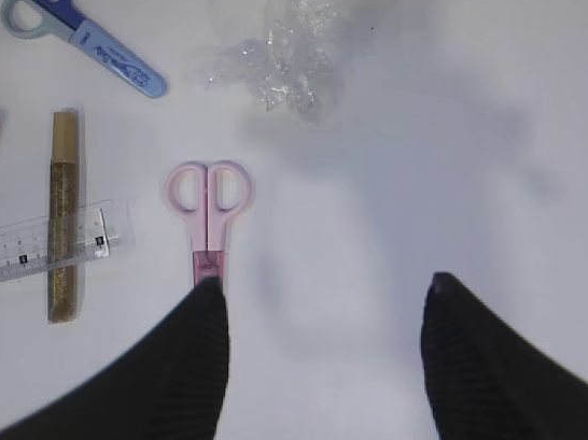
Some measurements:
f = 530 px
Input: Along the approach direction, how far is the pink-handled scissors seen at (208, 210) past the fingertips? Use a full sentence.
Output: The forward distance from the fingertips along the gripper's pointing direction to the pink-handled scissors seen at (208, 210) is 19.1 cm.
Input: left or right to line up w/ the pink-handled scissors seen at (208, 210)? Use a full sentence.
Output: Relative to the end effector, the pink-handled scissors seen at (208, 210) falls on the left.
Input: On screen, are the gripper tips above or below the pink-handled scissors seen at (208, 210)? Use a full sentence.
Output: In the camera image, the gripper tips are below the pink-handled scissors seen at (208, 210).
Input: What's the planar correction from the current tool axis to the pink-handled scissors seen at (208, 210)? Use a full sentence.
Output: To center the pink-handled scissors seen at (208, 210) on the tool axis, the gripper moves 6.7 cm left and 8.0 cm down.
